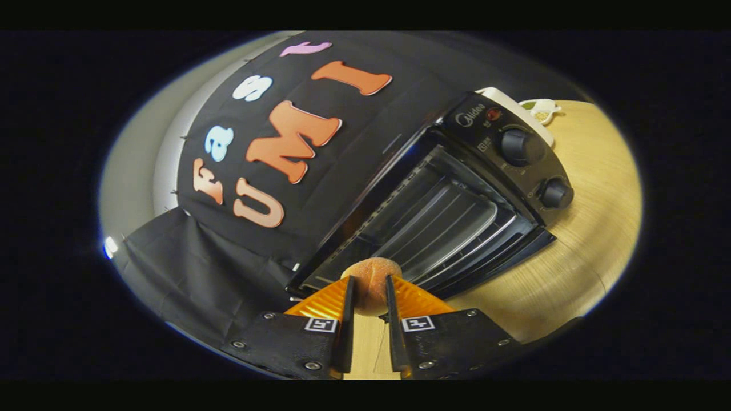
Q: Depth of the spot at pixel <412, 125> from the viewer?
A: 45.9 cm
Q: Report the depth value at the spot at pixel <318, 225>.
A: 71.0 cm
Q: I need to know which is nearer the camera, the spot at pixel <512, 238> or the spot at pixel <344, 175>.
A: The spot at pixel <512, 238>
Q: Need to know the nearer one: the spot at pixel <293, 264> or the spot at pixel <347, 161>.
A: The spot at pixel <347, 161>
Q: The spot at pixel <450, 273> is how far from the camera?
A: 17.1 cm
Q: how far apart the spot at pixel <347, 161> and the spot at pixel <412, 125>
A: 24.2 cm
Q: how far between the spot at pixel <450, 273> and the spot at pixel <318, 225>
A: 61.7 cm
